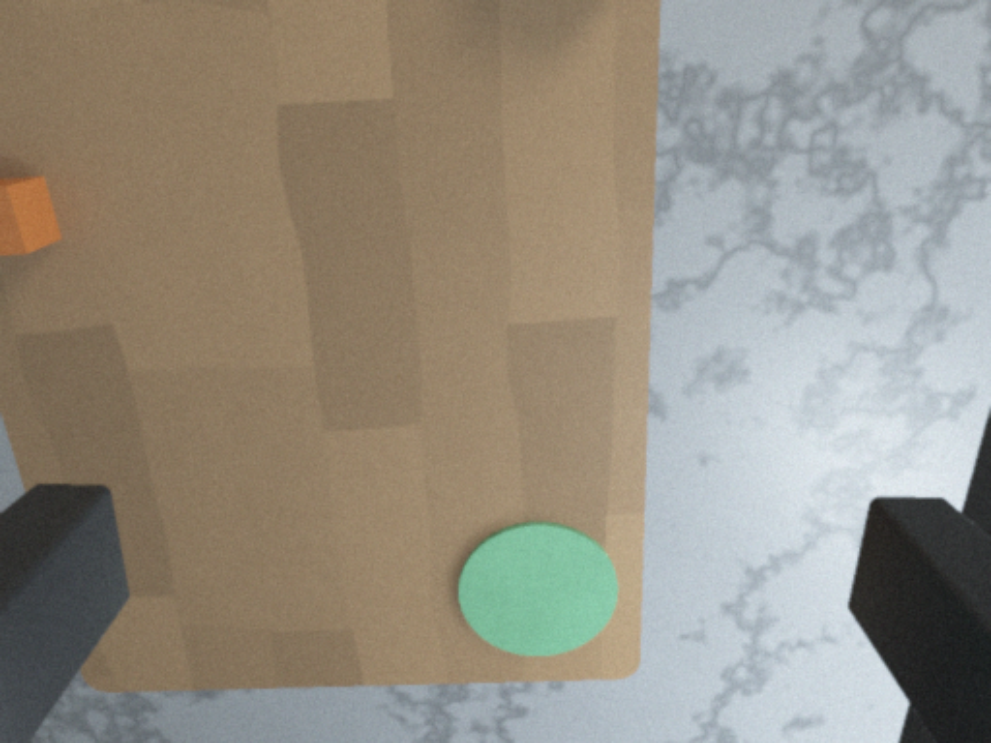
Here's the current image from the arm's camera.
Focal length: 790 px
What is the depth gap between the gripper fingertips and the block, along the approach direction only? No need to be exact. Around 254 millimeters
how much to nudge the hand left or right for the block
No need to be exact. 201 millimeters left
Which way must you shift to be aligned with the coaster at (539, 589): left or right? Right
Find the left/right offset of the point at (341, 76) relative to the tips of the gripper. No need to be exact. 65 millimeters left
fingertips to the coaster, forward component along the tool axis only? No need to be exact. Around 273 millimeters
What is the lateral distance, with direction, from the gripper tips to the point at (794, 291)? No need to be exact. 139 millimeters right
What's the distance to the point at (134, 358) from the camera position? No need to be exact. Around 387 millimeters
